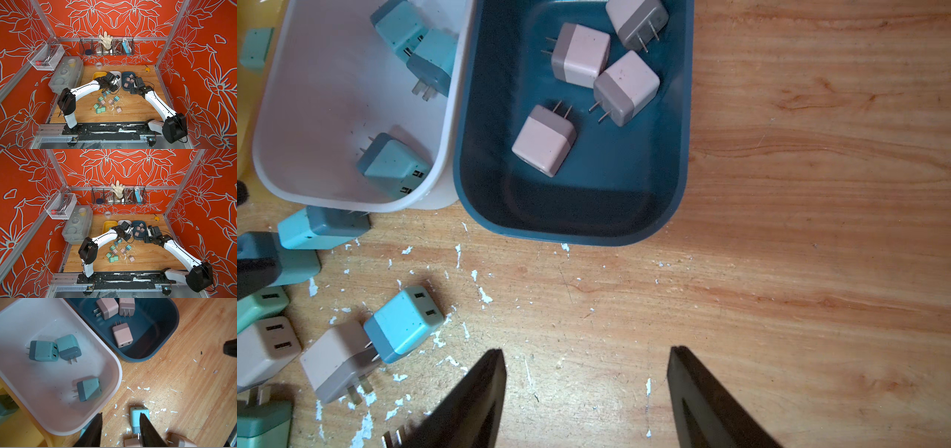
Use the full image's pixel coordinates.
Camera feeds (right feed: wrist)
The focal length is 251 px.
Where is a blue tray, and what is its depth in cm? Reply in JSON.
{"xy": [585, 201], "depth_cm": 23.4}
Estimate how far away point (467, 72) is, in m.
0.19
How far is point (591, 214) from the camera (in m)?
0.23
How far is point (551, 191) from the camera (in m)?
0.24
